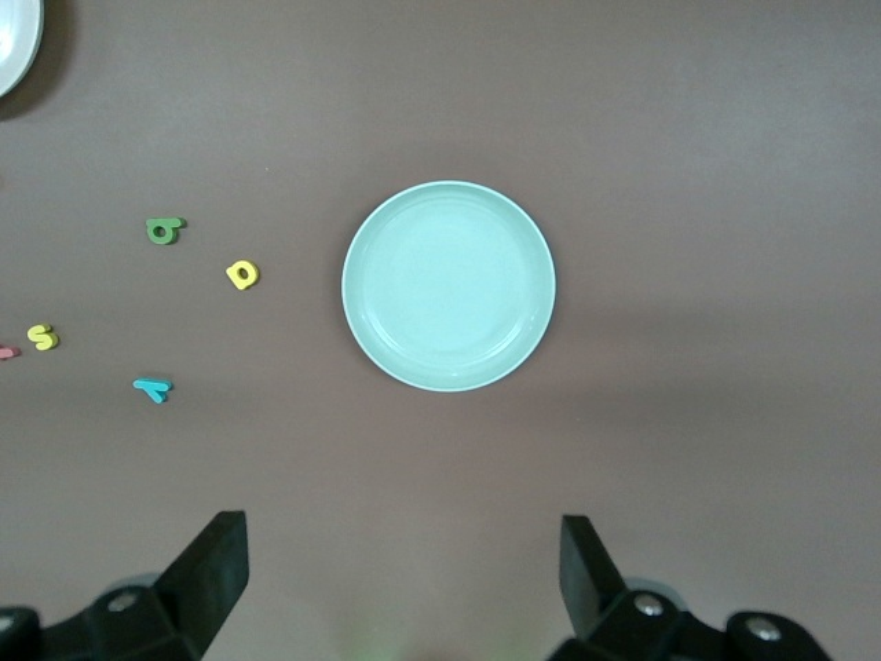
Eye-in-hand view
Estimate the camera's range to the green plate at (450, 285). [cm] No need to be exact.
Roughly 52 cm from the viewpoint.
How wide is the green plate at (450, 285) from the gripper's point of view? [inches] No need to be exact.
It's about 8 in across.
